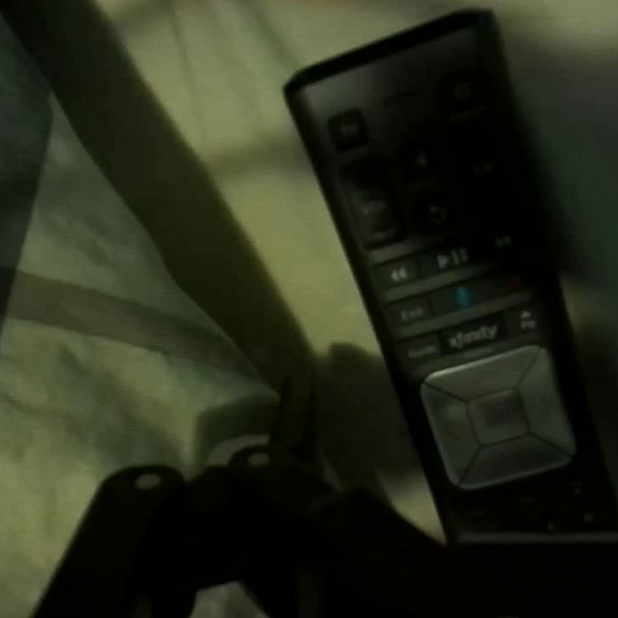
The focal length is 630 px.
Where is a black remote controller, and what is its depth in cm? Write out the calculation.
Location: (401, 108)
Edge pixels: (370, 316), (553, 267)
Span in pixels = sqrt((553 - 370)^2 + (316 - 267)^2) = 189 px
Physical span: about 4.5 cm
Distance from the camera = focal length * physical span / span in pixels = 630 * 4.5 / 189 = 15.0 cm
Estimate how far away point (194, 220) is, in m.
0.179
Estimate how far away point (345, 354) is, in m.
0.180
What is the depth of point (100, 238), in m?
0.126
